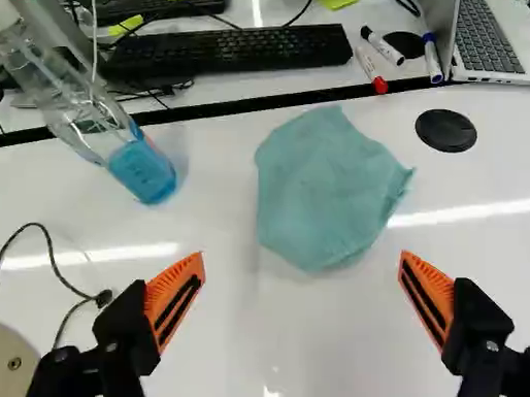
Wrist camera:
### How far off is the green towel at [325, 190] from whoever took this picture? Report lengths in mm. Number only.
301

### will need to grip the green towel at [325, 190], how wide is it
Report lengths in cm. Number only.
20.9

